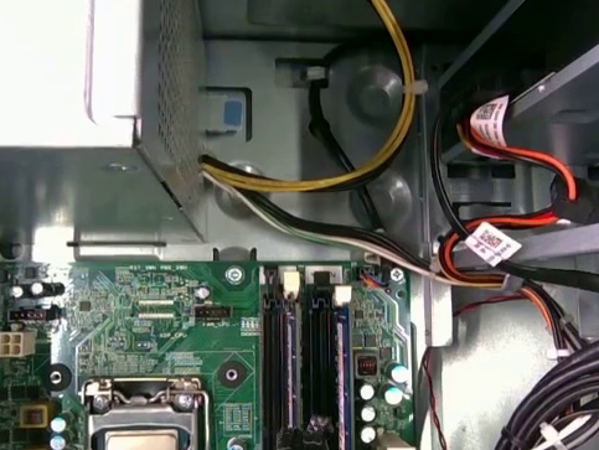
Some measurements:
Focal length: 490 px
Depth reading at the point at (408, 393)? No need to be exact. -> 22 cm
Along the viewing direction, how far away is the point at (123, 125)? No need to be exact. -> 8 cm
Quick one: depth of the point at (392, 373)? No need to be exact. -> 21 cm
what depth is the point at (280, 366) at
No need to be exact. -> 21 cm
